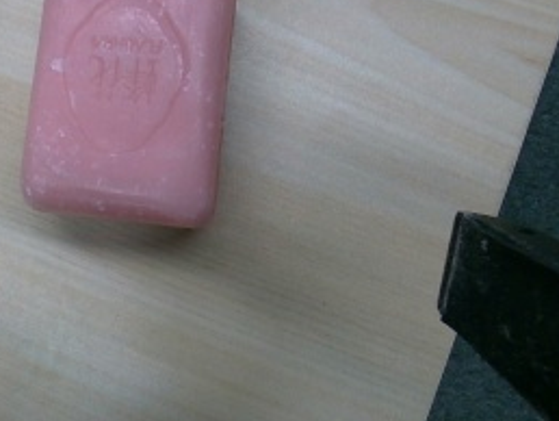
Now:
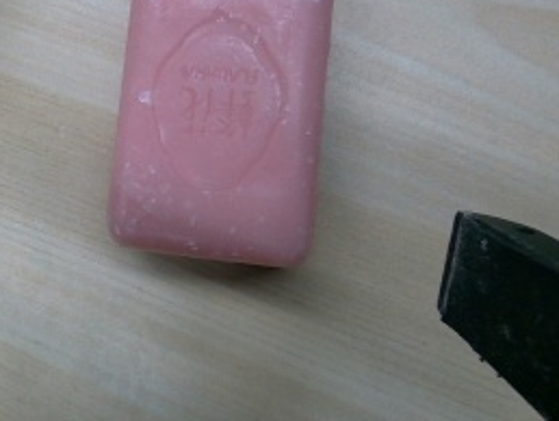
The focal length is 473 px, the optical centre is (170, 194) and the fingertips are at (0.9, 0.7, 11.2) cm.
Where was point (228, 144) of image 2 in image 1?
[133, 109]
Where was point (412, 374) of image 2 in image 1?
[314, 332]
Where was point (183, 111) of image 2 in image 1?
[91, 78]
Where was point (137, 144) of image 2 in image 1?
[48, 109]
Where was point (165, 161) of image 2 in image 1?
[75, 125]
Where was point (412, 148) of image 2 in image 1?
[314, 123]
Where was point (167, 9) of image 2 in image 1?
out of view
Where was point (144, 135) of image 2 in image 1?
[55, 100]
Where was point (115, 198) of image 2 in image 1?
[27, 161]
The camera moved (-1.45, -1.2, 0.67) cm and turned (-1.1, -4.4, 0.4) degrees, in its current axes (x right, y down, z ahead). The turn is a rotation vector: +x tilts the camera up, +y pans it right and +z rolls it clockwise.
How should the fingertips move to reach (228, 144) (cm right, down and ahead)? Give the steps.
In image 1: (133, 109)
Lens distortion: small
Corrected for the turn = (133, 109) rotated by (1.1, 4.4, -0.4) degrees = (169, 100)
Shift in x = 169 - 228 = -59 px
Pixels from centre = 169 - 170 = -1 px
Depth = (focal length * move right - pixels from centre * move ahead) / shift = (473 * (-1.45) - (-1) * 0.67) / (-59) = (-685.85 - (-0.67)) / (-59) = -685.18 / (-59) = 11.6 cm
Right of the camera = (x - centre x) * depth / focal length = (228 - 170) * 11.6 / 473 = 1.4 cm
Down from the camera = (y - centre y) * depth / focal length = (144 - 194) * 11.6 / 473 = -1.2 cm
From the fingertips = (right, down, depth) - fingertips = (1.4, -1.2, 11.6) - (0.9, 0.7, 11.2) = (0.5, -1.9, 0.4) cm
If I closed now, would that point be between the fingertips? maybe
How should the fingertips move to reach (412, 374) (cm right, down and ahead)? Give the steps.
In image 1: (314, 332)
Lens distortion: small
Corrected for the turn = (314, 332) rotated by (1.1, 4.4, -0.4) degrees = (355, 325)
Shift in x = 355 - 412 = -57 px
Pixels from centre = 355 - 170 = 185 px
Depth = (focal length * move right - pixels from centre * move ahead) / shift = (473 * (-1.45) - 185 * 0.67) / (-57) = (-685.85 - 123.95) / (-57) = -809.8 / (-57) = 14.2 cm
Right of the camera = (x - centre x) * depth / focal length = (412 - 170) * 14.2 / 473 = 7.3 cm
Down from the camera = (y - centre y) * depth / focal length = (374 - 194) * 14.2 / 473 = 5.4 cm
From the fingertips = (right, down, depth) - fingertips = (7.3, 5.4, 14.2) - (0.9, 0.7, 11.2) = (6.4, 4.7, 3.0) cm
If I closed now, would that point be between the fingertips? no
